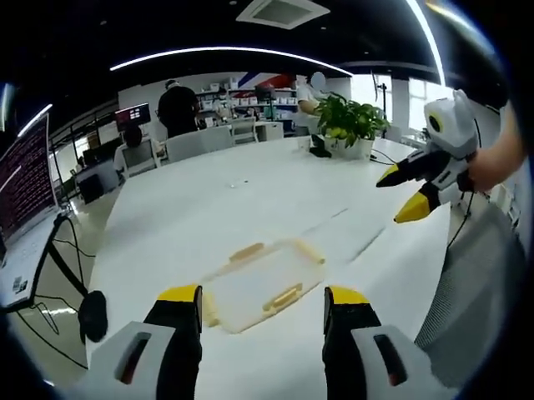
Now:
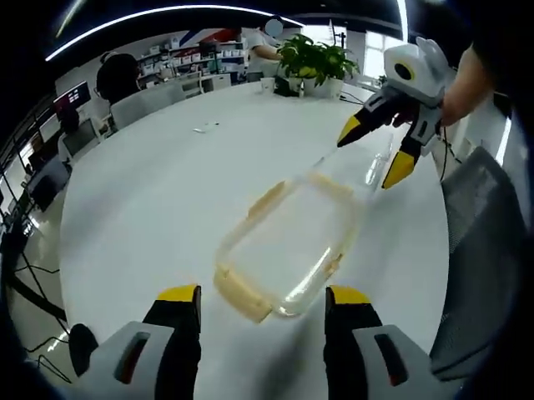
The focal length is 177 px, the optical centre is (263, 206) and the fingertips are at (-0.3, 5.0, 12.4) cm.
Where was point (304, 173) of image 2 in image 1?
[289, 238]
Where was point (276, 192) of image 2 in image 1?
[255, 249]
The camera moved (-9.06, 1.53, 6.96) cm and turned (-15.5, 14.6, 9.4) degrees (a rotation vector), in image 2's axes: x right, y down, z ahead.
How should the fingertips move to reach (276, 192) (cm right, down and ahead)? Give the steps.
In image 1: (255, 249)
Lens distortion: small
Corrected for the turn = (255, 249) rotated by (15.5, -14.6, -9.4) degrees = (213, 205)
Disparity in x = 213 - 276 = -63 px
Pixels from centre = 213 - 263 = -50 px
Depth = (focal length * move right - pixels from centre * move ahead) / disparity = (177 * (-9.06) - (-50) * 6.96) / (-63) = (-1603.62 - (-348)) / (-63) = -1255.62 / (-63) = 19.9 cm
Right of the camera = (x - centre x) * depth / focal length = (276 - 263) * 19.9 / 177 = 1.5 cm
Down from the camera = (y - centre y) * depth / focal length = (192 - 206) * 19.9 / 177 = -1.6 cm
From the fingertips = (right, down, depth) - fingertips = (1.5, -1.6, 19.9) - (-0.3, 5.0, 12.4) = (1.8, -6.6, 7.5) cm
Between the fingers? no
